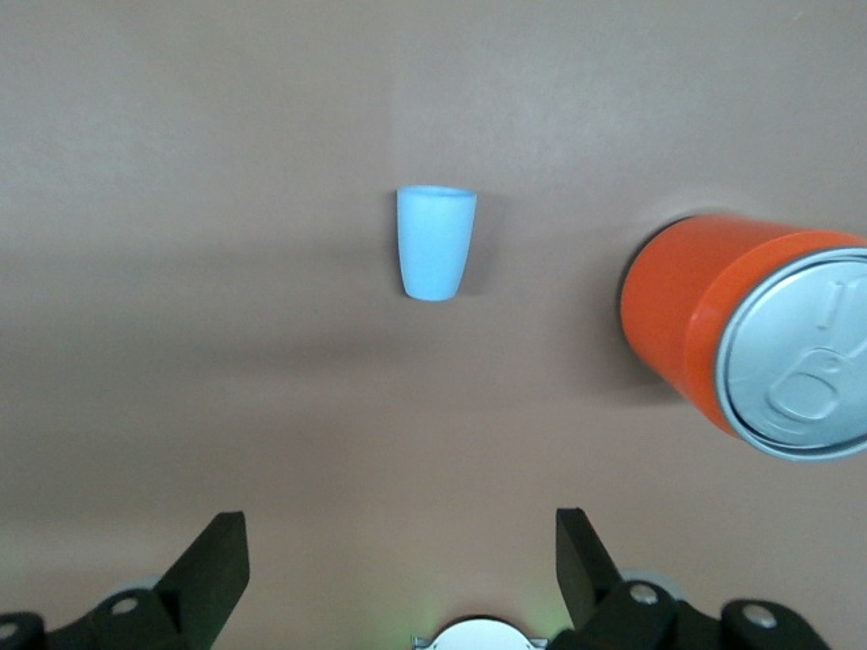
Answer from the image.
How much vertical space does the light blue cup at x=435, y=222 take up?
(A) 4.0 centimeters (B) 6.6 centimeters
(B) 6.6 centimeters
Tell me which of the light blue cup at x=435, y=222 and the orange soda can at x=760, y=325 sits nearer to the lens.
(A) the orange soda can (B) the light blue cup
(A) the orange soda can
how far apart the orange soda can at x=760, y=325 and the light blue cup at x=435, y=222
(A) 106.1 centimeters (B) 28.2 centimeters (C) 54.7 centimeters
(B) 28.2 centimeters
